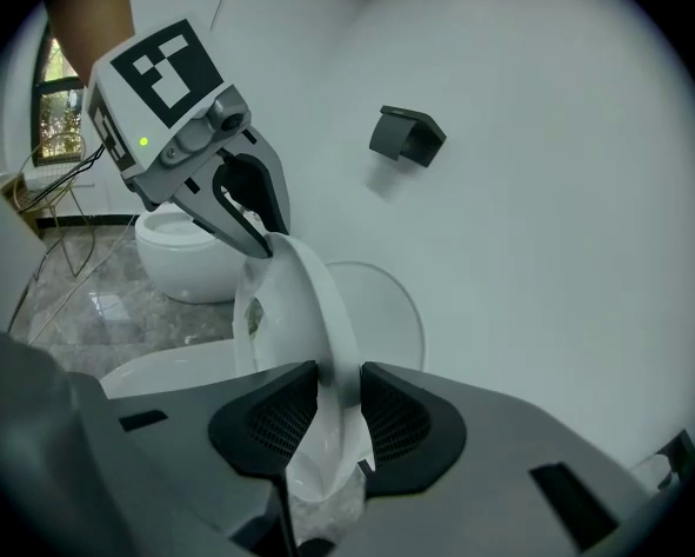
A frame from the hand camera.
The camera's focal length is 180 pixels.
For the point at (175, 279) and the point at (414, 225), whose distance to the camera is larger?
The point at (175, 279).
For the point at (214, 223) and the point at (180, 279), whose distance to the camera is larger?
The point at (180, 279).
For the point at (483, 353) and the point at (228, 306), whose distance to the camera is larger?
The point at (228, 306).
